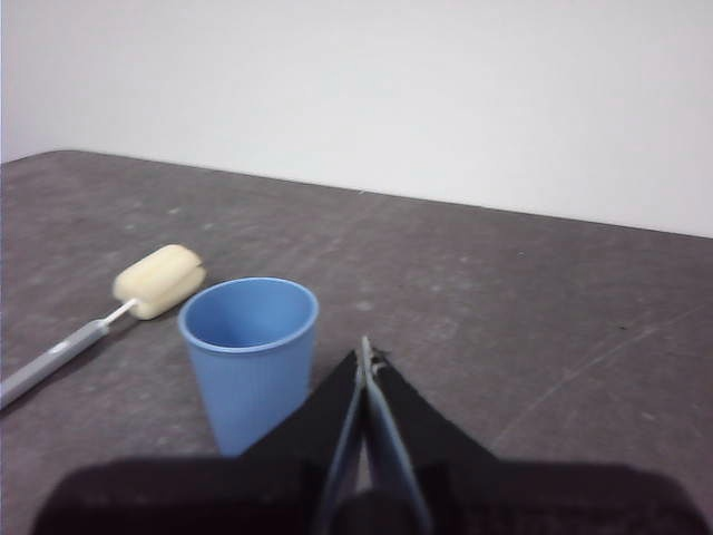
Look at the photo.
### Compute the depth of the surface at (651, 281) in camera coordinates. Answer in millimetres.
567 mm

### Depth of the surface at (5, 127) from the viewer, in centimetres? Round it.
100 cm

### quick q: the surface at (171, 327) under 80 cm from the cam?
Yes

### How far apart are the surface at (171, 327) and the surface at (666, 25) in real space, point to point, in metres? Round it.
0.64 m

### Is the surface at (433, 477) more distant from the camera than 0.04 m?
Yes

